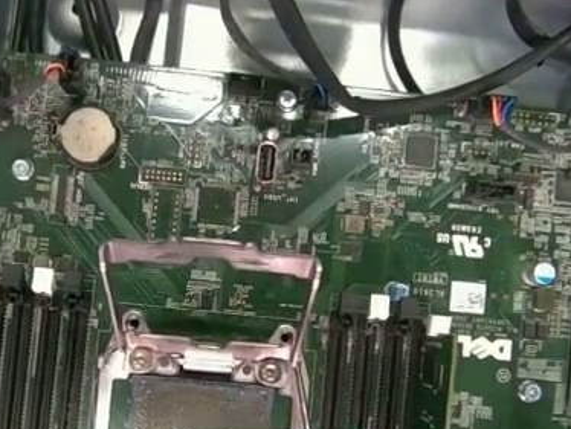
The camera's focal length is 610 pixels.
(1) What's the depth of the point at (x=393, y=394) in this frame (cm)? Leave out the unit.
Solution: 21.7
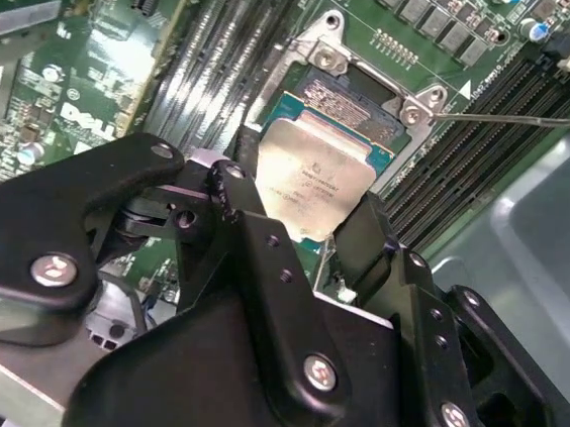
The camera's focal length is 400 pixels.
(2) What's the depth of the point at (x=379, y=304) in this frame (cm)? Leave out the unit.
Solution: 11.1
